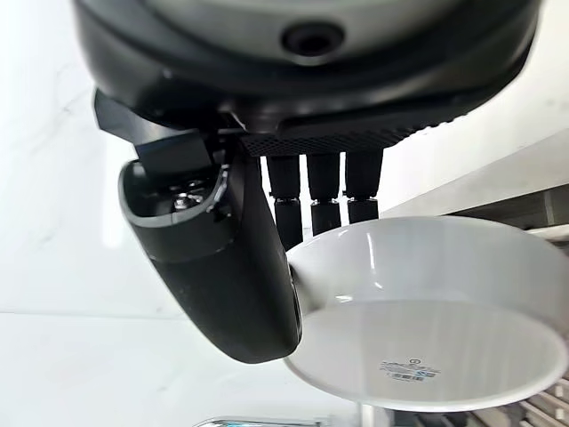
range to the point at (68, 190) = 48 cm
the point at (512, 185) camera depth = 17 cm
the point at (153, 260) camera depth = 6 cm
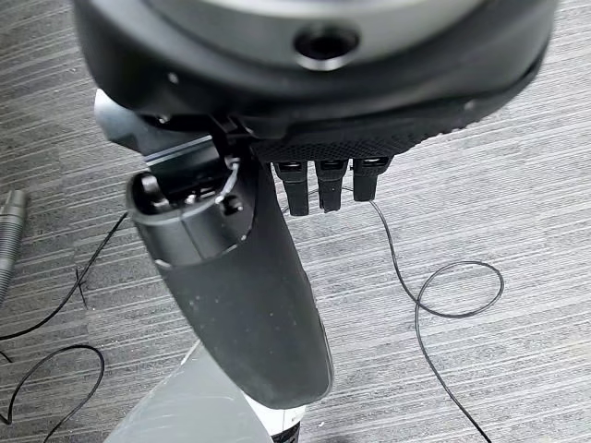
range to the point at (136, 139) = 7 cm
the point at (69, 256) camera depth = 59 cm
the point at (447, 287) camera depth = 54 cm
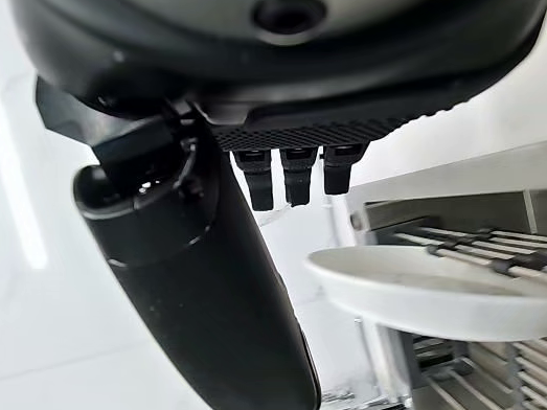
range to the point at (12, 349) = 46 cm
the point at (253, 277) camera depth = 7 cm
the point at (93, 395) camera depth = 48 cm
